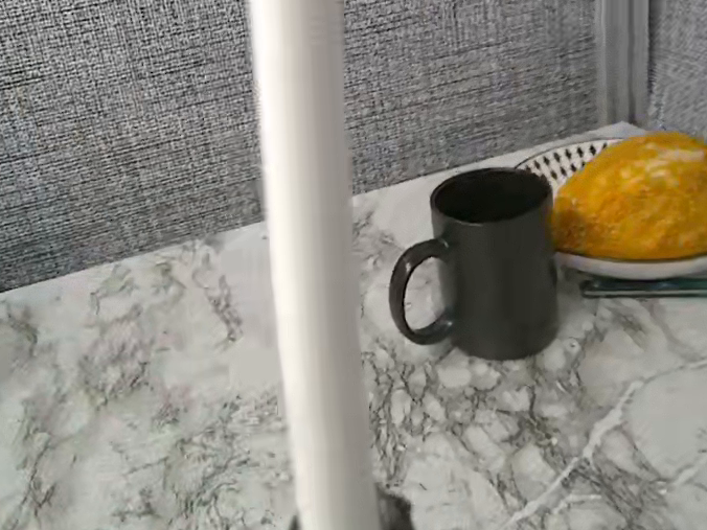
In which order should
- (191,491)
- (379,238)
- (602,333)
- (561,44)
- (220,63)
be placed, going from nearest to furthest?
(191,491), (602,333), (379,238), (220,63), (561,44)

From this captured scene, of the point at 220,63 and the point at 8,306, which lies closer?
the point at 8,306

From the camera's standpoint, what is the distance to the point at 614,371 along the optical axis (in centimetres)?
45.7

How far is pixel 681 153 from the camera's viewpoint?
0.524 meters

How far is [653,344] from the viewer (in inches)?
18.54

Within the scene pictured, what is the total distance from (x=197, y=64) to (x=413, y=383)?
392 millimetres

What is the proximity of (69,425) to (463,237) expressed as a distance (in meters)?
0.292

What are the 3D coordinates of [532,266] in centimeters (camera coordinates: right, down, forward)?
(11.4, -0.2, 45.1)

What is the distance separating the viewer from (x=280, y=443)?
0.449m

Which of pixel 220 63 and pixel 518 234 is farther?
pixel 220 63

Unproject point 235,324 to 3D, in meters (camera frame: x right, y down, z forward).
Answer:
(-0.094, 0.040, 0.568)

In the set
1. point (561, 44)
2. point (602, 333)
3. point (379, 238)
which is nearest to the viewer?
point (602, 333)

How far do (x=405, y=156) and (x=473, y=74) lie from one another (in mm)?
116

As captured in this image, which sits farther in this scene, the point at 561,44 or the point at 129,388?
the point at 561,44

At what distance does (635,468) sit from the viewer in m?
0.392

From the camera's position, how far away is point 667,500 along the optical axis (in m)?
0.373

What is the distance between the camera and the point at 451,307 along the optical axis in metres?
0.484

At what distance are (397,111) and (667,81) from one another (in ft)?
1.023

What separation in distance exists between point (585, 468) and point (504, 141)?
1.610ft

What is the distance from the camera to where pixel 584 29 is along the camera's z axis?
0.790 m

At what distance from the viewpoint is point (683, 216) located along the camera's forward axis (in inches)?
19.81

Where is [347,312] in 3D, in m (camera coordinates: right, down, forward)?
(-0.001, 0.004, 0.065)

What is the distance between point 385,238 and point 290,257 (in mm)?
581
